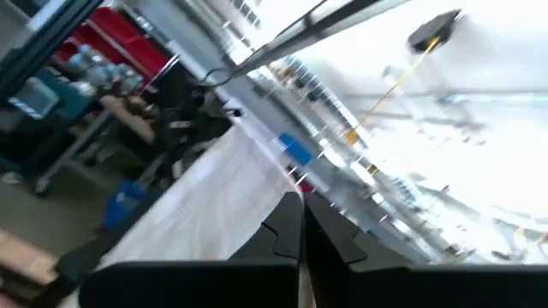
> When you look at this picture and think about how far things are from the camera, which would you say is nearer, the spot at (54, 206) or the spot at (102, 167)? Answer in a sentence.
Depth-wise, of the spot at (54, 206) and the spot at (102, 167), the nearer is the spot at (54, 206).
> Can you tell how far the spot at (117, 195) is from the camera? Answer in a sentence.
The range from the camera to the spot at (117, 195) is 7.4 feet.
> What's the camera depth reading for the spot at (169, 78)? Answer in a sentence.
Seen from the camera, the spot at (169, 78) lies at a depth of 12.5 feet.
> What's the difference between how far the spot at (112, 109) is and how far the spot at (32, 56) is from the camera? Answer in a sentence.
Subtracting the depth of the spot at (32, 56) from that of the spot at (112, 109) gives 6.0 feet.
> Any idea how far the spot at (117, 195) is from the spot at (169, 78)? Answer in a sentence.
Going straight from the spot at (117, 195) to the spot at (169, 78) covers 6.9 feet.
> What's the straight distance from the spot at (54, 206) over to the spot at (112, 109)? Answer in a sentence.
The direct distance between the spot at (54, 206) and the spot at (112, 109) works out to 3.1 feet.
